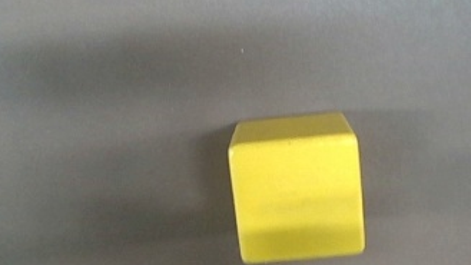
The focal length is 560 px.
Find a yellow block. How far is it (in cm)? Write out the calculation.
Position in the image: (295, 166)
Edges: (233, 194), (360, 181)
Size in the image = √((360 - 233)² + (194 - 181)²) = 128 px
Physical size ≈ 4.8 cm
Distance = focal length × physical size / size in the image = 560 × 4.8 / 128 = 21.0 cm
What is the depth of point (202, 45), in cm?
25.2
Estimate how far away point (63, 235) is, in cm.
26.9
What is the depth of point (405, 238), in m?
0.266
